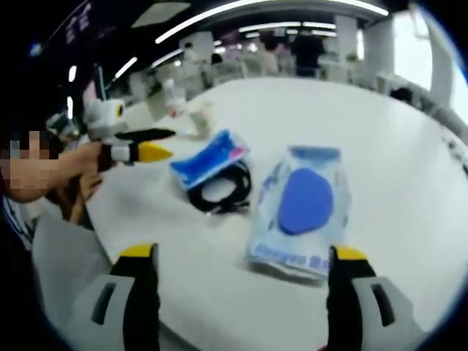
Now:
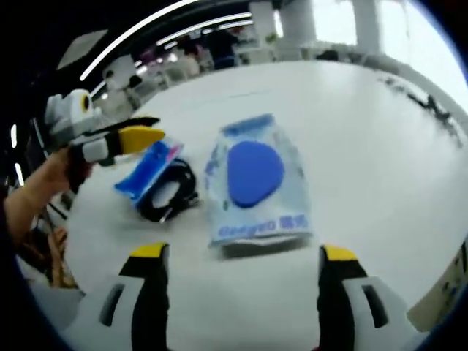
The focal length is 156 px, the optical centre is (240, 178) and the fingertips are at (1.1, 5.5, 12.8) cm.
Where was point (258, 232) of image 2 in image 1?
[288, 261]
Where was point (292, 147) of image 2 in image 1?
[347, 192]
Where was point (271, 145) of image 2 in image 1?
[330, 182]
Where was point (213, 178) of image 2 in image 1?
[268, 194]
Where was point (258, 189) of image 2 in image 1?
[304, 222]
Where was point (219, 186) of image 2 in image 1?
[271, 203]
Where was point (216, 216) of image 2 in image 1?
[258, 232]
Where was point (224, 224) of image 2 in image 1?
[262, 242]
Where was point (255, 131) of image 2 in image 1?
[320, 161]
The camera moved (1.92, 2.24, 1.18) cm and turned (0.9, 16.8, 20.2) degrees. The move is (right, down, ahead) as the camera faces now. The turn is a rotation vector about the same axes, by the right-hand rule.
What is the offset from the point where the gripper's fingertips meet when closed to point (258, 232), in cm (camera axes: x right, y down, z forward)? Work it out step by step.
Same point in image 1: (288, 261)
Lens distortion: too large to triangulate
Estimated depth ≈ 13.9 cm
Right of the camera ≈ 1.7 cm
Down from the camera ≈ 5.1 cm
Offset = (right, down, depth) - fingertips = (1.7, 5.1, 13.9) - (1.1, 5.5, 12.8) = (0.6, -0.4, 1.1) cm
If I closed now, would that point be between the fingertips? maybe
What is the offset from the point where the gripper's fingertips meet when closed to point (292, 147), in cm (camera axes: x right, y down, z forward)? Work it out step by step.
Same point in image 1: (347, 192)
Lens distortion: too large to triangulate
Estimated depth ≈ 20.7 cm
Right of the camera ≈ 7.2 cm
Down from the camera ≈ -4.3 cm
Offset = (right, down, depth) - fingertips = (7.2, -4.3, 20.7) - (1.1, 5.5, 12.8) = (6.1, -9.8, 7.9) cm
If I closed now, would that point be between the fingertips? no
